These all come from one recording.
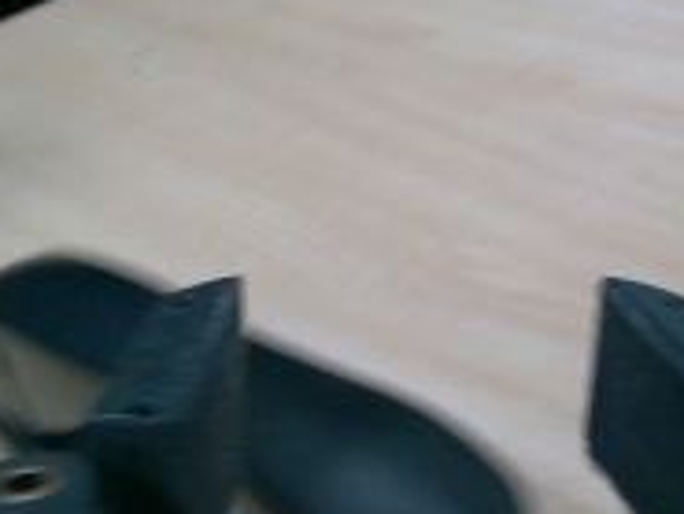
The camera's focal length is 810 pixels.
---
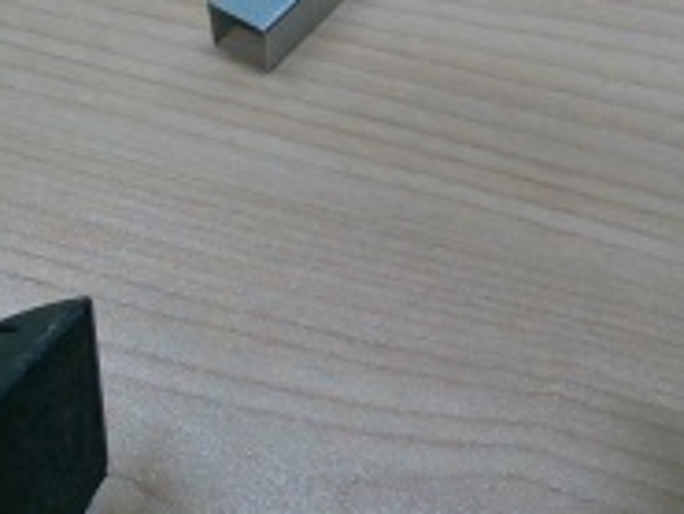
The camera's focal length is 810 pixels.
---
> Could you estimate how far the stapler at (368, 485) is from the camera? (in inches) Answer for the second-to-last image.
5.3 inches
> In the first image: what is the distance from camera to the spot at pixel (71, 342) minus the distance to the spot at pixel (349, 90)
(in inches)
-9.9 inches
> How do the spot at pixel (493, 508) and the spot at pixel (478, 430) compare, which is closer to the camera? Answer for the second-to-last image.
The spot at pixel (493, 508)
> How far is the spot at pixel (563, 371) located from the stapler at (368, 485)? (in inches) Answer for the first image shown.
6.5 inches
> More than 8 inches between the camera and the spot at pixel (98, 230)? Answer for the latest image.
No
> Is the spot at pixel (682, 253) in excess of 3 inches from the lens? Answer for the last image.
Yes
